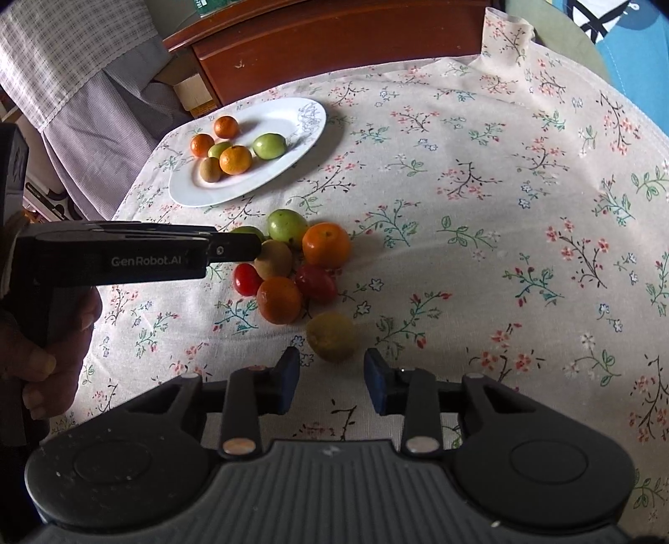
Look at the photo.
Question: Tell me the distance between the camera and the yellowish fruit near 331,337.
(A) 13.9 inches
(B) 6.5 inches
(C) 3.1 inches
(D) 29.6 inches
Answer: (B)

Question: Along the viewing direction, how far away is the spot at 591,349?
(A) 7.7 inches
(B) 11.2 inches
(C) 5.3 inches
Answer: (C)

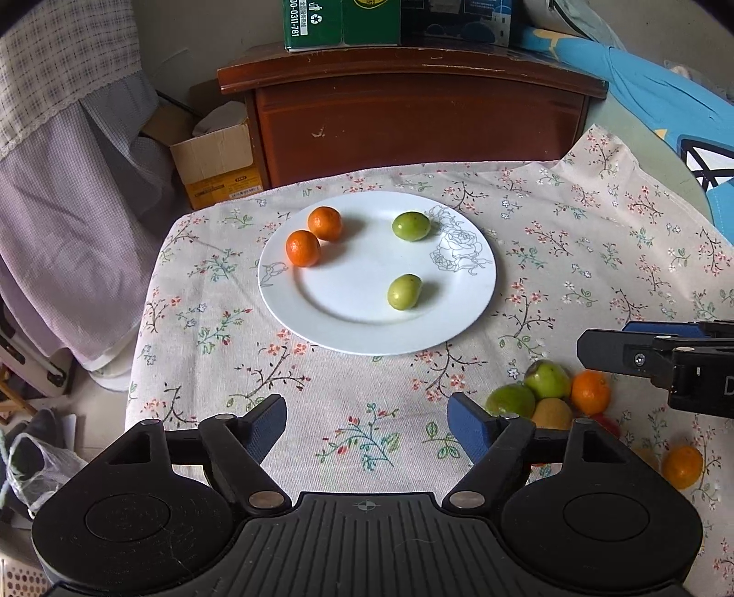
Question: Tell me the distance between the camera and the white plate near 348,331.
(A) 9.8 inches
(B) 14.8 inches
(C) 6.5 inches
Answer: (A)

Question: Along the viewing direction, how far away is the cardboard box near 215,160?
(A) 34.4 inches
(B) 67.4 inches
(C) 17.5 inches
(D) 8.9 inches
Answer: (C)

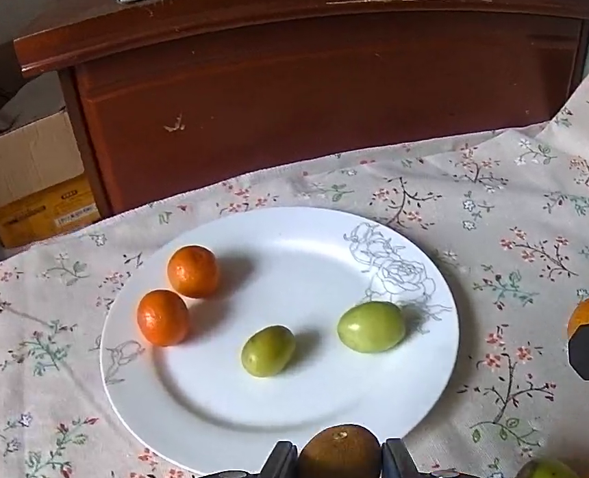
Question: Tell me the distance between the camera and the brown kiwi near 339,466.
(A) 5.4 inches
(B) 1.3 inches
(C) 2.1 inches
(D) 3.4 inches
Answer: (A)

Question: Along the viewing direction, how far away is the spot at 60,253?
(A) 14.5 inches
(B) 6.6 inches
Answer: (A)

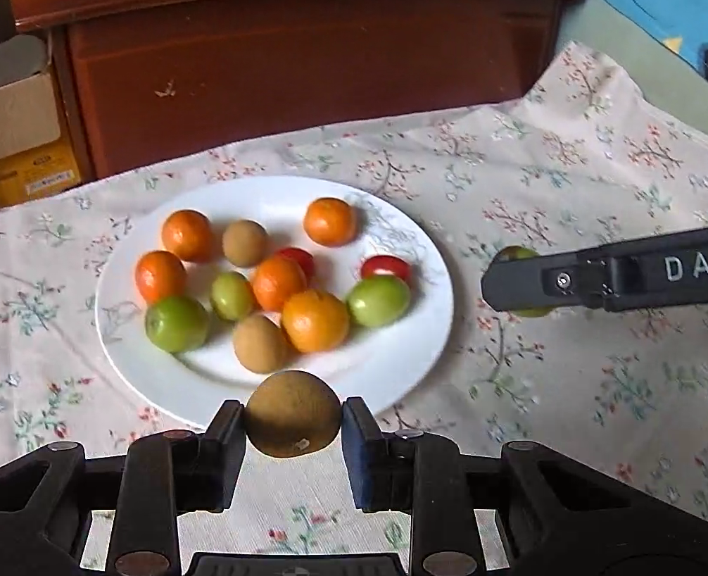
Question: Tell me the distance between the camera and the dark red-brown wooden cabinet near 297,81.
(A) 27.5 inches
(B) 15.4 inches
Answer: (B)

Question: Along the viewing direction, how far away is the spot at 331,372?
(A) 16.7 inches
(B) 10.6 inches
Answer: (B)

